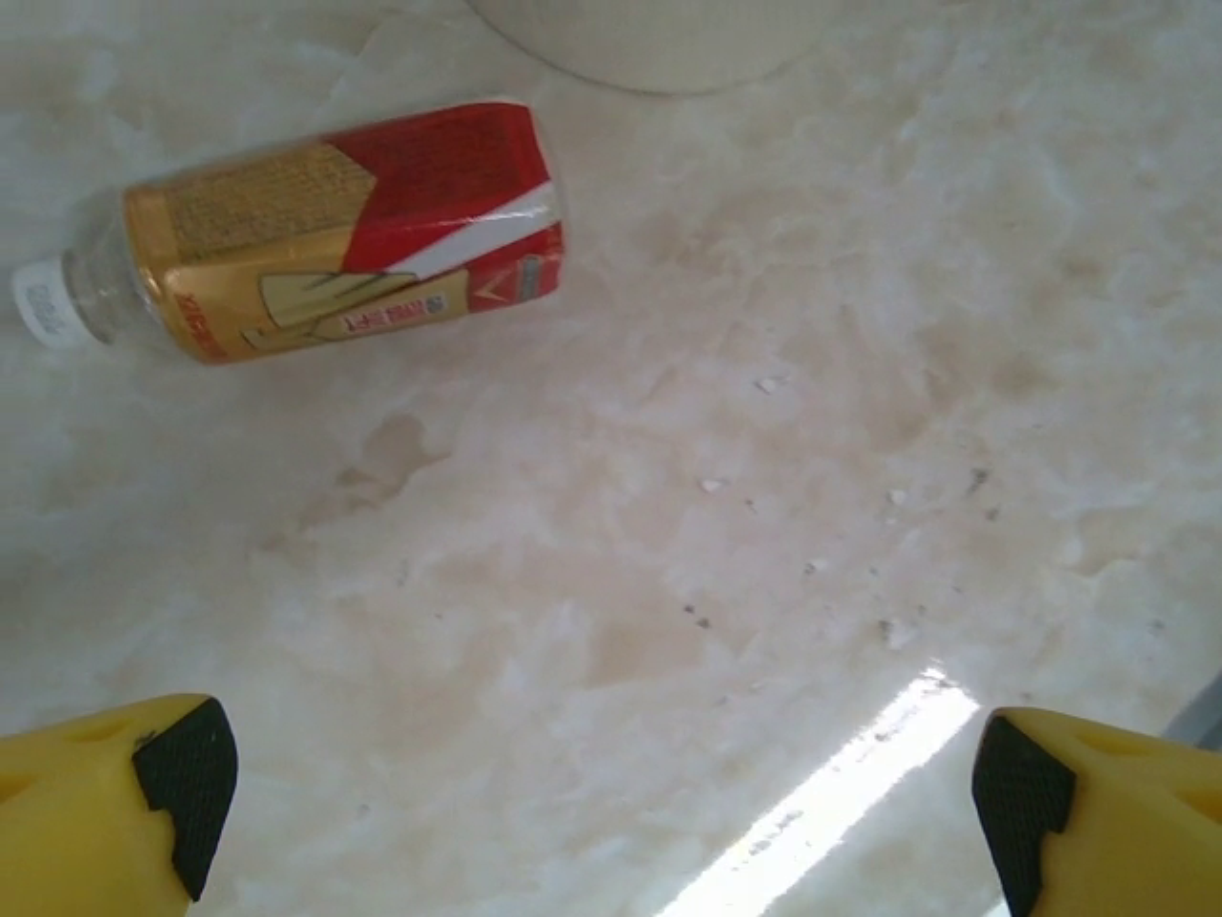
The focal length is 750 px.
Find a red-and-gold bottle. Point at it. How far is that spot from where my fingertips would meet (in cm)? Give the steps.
Where the fingertips would meet: pixel (604, 739), depth ≈ 9.4 cm
Red-and-gold bottle: pixel (325, 258), depth ≈ 24.2 cm
Forward = object depth − fingertip depth = 24.2 − 9.4 = 14.8 cm
Right of the fingertips ≈ -8.9 cm
Down from the fingertips ≈ -10.1 cm
Distance = √(forward² + right² + down²) = √(14.8² + (-8.9)² + (-10.1)²) = 20.0 cm
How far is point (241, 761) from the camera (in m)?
0.262
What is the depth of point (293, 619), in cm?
27.4
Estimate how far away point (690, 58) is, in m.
0.331
